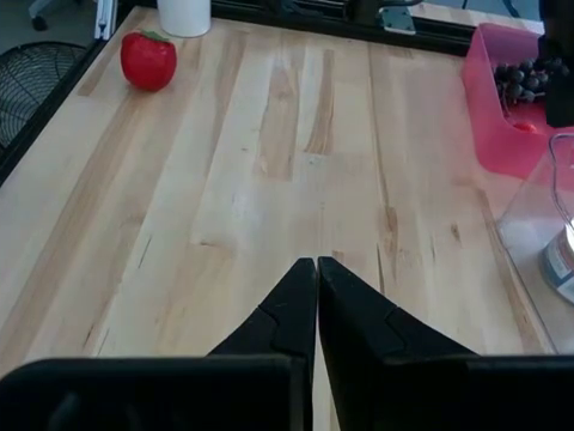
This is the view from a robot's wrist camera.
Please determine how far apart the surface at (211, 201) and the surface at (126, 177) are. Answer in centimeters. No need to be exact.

Close to 9 cm.

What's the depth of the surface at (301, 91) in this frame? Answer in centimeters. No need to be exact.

The depth is 52 cm.

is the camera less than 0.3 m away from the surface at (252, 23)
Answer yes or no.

no

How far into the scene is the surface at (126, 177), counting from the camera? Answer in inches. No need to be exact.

15 in from the camera.

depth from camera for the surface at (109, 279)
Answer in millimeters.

It's about 320 mm away.

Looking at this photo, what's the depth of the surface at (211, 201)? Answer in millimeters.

That's 382 mm.

